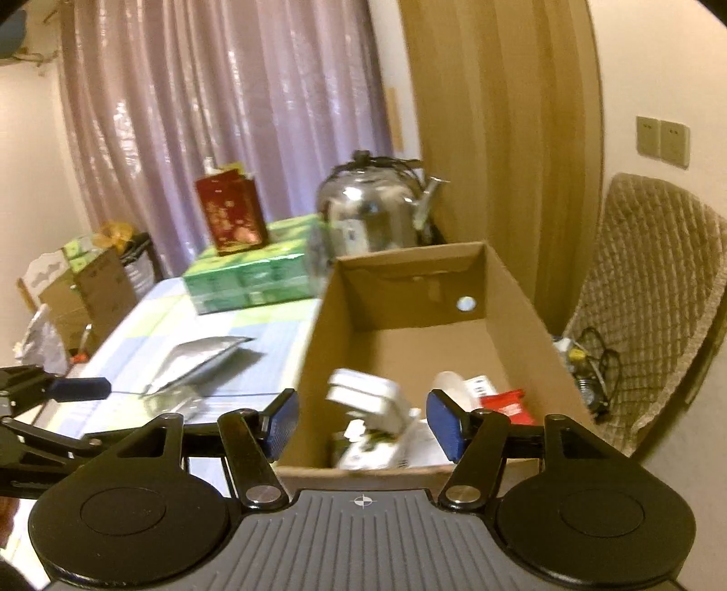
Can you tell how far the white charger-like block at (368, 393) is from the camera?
25.8 cm

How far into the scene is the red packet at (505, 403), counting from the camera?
29.1 cm

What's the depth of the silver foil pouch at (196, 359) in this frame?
43.7 cm

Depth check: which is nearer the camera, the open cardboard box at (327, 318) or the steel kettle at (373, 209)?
the open cardboard box

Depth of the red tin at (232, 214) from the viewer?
58.7 cm

